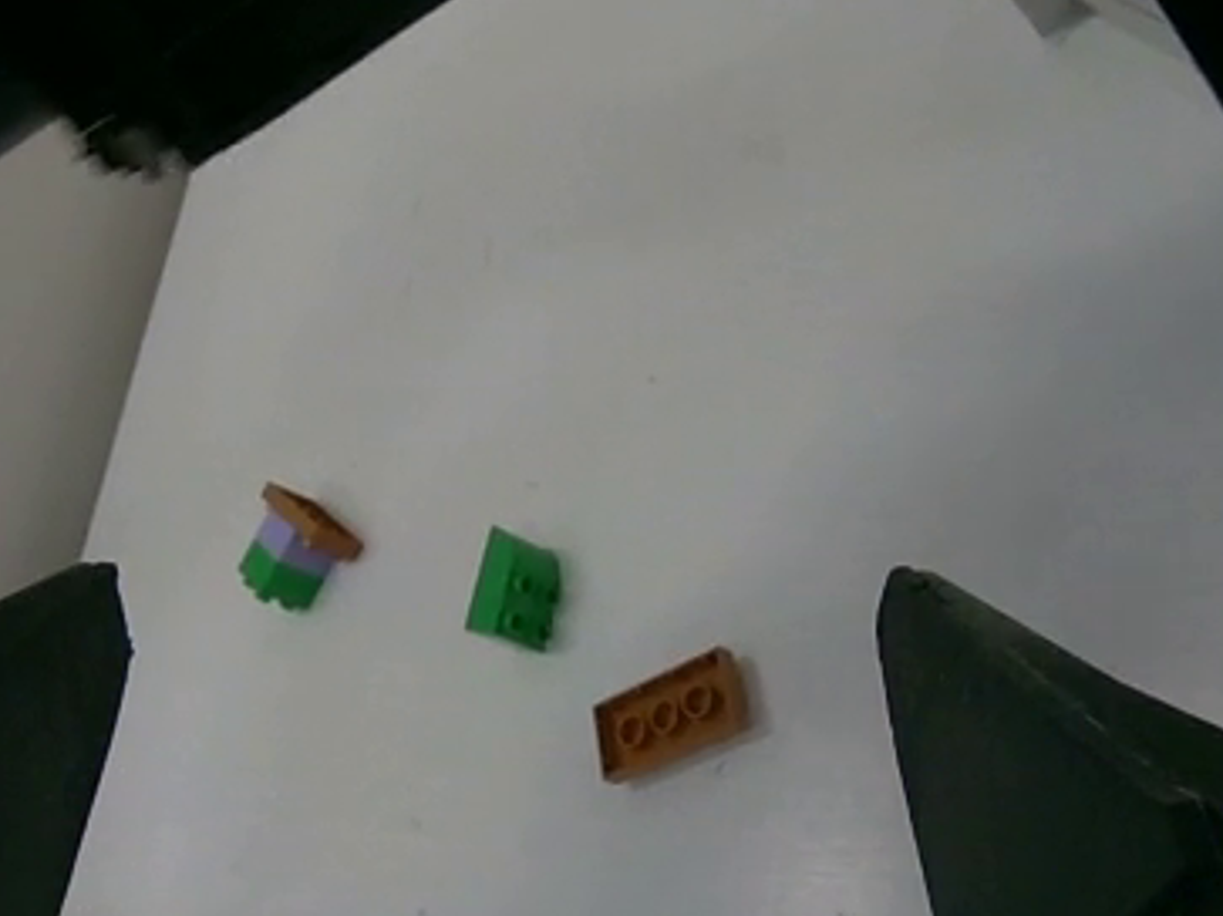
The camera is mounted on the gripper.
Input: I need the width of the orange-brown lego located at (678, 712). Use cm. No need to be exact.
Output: 3 centimetres.
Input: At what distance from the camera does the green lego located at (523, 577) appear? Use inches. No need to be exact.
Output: 22 inches.
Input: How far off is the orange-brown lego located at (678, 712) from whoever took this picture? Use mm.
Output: 500 millimetres.
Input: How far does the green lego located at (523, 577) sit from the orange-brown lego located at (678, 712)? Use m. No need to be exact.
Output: 0.10 metres.
